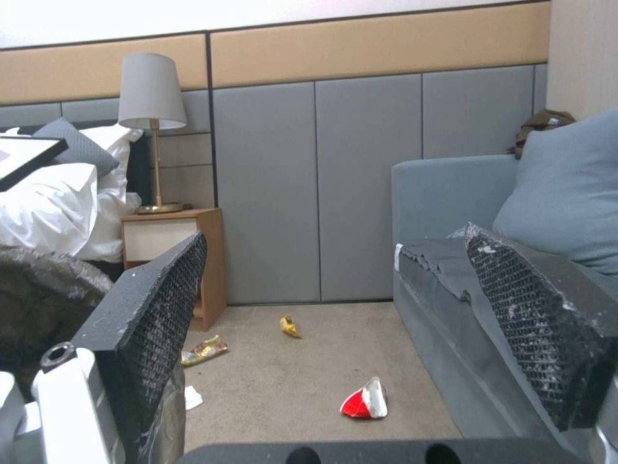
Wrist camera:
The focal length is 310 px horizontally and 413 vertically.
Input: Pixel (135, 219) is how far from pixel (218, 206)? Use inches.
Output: 15.3 inches
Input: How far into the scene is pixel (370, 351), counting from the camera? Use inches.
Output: 46.2 inches
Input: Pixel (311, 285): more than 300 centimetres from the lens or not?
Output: no
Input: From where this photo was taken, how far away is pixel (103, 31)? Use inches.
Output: 62.4 inches
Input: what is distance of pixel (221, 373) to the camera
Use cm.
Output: 107.5 centimetres
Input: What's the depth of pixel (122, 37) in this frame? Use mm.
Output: 1573 millimetres
